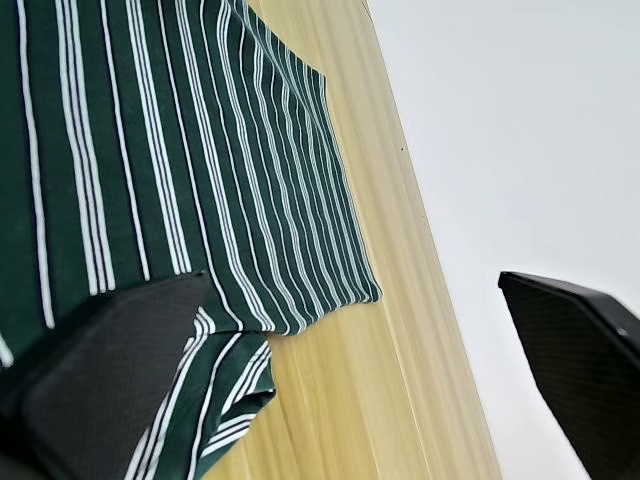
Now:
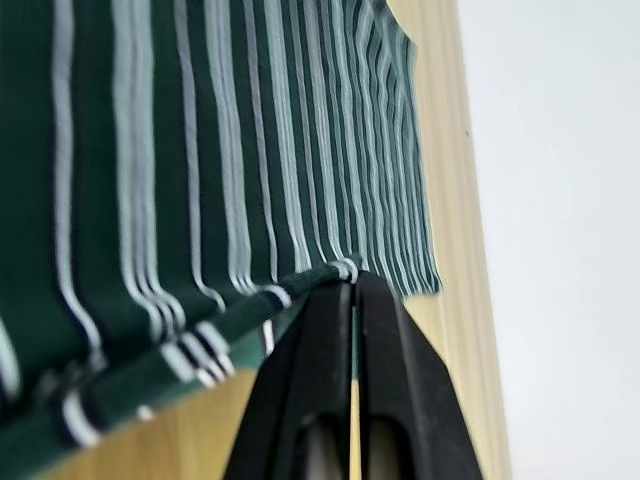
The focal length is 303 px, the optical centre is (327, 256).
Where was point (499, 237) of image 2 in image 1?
[442, 236]
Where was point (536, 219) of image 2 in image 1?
[471, 215]
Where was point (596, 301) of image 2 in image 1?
hidden
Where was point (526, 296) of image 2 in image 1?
[476, 287]
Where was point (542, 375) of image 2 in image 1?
[505, 360]
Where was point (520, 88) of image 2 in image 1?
[435, 100]
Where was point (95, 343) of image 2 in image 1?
out of view
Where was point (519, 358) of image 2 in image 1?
[481, 347]
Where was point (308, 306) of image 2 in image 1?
on the gripper
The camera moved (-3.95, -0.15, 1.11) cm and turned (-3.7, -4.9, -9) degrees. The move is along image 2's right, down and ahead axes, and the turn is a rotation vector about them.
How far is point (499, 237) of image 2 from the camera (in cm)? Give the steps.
Same point in image 1: (442, 236)
Lens distortion: small
Without the rotation = (442, 236) rotated by (3.7, 4.9, 9) degrees = (477, 236)
Shift in x = 477 - 499 = -22 px
Pixels from centre = 477 - 327 = 150 px
Depth = (focal length · move right - pixels from centre · move ahead) / shift = (303 · (-3.95) - 150 · 1.11) / (-22) = (-1196.85 - 166.5) / (-22) = -1363.35 / (-22) = 62.0 cm
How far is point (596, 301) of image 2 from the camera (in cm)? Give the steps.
Same point in image 1: hidden, so can't triangulate
Depth by eye ≈ 55.5 cm
